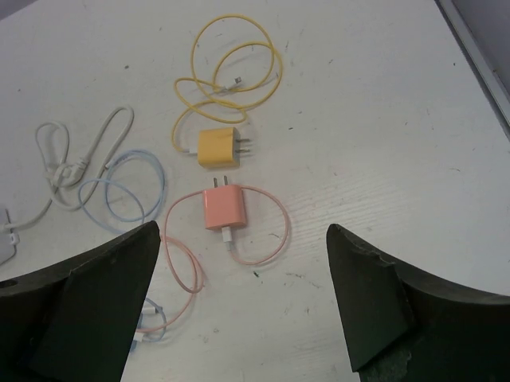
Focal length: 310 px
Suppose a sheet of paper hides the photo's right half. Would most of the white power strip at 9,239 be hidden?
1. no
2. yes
1
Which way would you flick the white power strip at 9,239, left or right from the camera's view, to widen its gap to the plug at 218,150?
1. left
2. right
1
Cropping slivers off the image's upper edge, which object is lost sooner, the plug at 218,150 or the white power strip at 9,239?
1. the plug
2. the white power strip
1
